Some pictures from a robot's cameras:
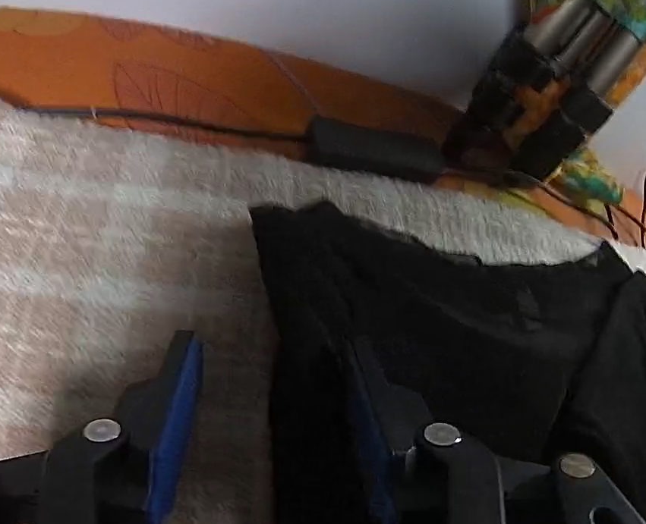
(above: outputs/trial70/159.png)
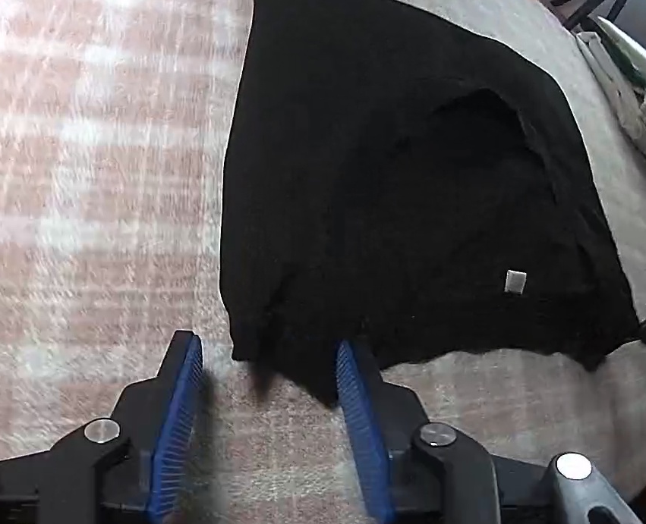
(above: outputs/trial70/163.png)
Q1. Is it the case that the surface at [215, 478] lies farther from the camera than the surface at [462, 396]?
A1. no

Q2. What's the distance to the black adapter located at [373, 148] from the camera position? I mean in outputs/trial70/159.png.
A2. About 199 millimeters.

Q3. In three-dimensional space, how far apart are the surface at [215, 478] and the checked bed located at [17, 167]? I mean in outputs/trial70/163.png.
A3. Looks like 114 millimeters.

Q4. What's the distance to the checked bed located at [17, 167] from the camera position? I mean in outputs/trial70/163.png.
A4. 122 millimeters, roughly.

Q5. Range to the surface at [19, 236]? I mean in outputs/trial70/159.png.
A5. Looks like 116 millimeters.

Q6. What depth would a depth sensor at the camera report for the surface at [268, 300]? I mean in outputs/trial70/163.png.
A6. The surface at [268, 300] sits about 146 millimeters away.

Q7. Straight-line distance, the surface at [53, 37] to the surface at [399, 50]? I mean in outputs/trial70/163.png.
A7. Straight line: 174 millimeters.

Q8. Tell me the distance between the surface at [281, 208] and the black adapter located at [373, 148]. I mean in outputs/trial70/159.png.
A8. roughly 62 millimeters

